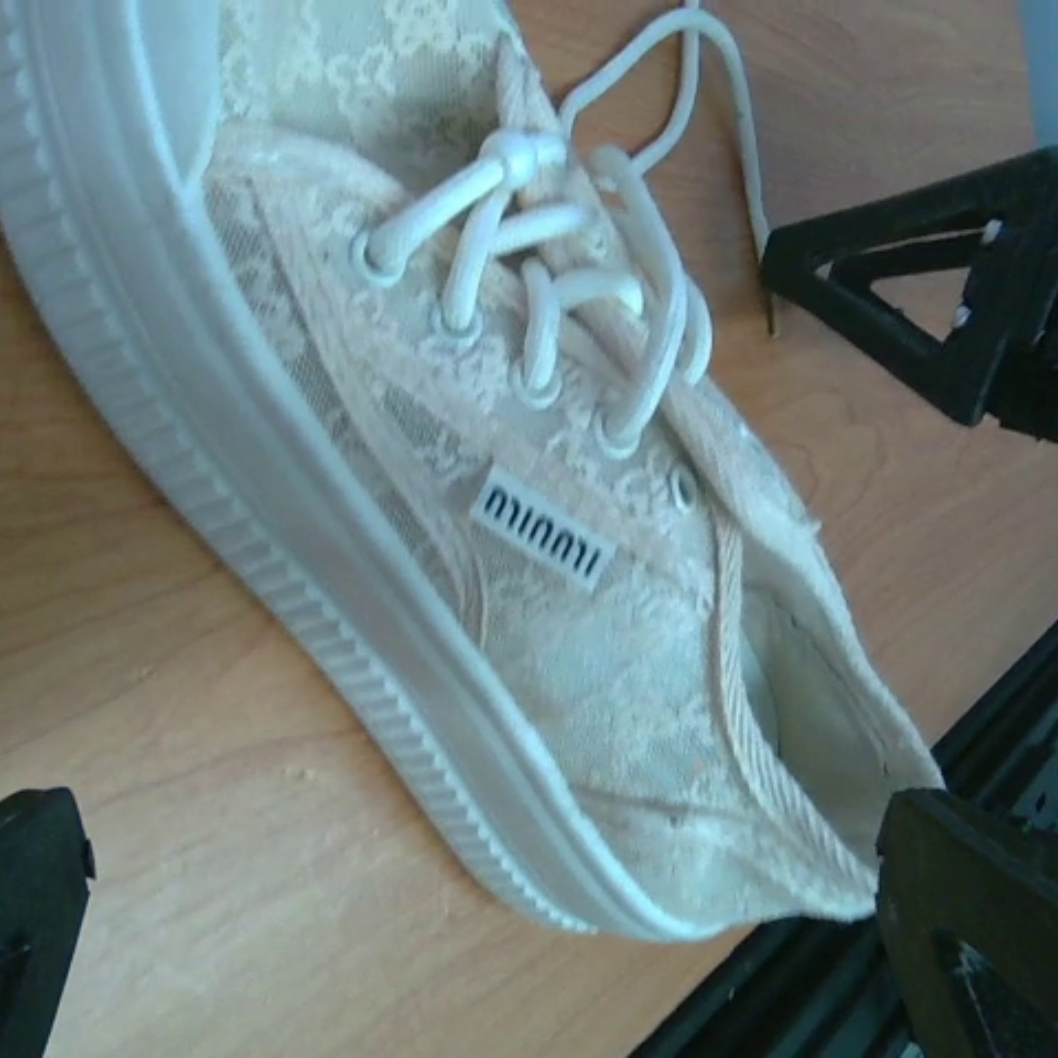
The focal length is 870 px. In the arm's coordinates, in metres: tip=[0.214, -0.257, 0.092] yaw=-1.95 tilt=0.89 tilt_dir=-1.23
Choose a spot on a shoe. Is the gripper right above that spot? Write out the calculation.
Shoe: at (391, 336)
Spot straight below the gripper: (172, 758)
Error right in the image ≈ 0.010 m
Error up in the image ≈ 0.069 m
Image right, in the arm's axes = (cos(yaw), sin(yaw)) = (cos(-1.95), sin(-1.95)) = (-0.370, -0.929)
Image up, in the arm's axes = (-sin(yaw), cos(yaw)) = (0.929, -0.370)
Move = error right * image right + error up * image up = 0.010 * (-0.370, -0.929) + 0.069 * (0.929, -0.370) = (0.060, -0.035) m
New position = tip + move = (0.214, -0.257) + (0.060, -0.035) = (0.274, -0.292) m
Length of the move = sqrt(0.060^2 + (-0.035)^2) = 0.069 m
Lined up (within 0.02 m)? 0.069 >= 0.02, so no
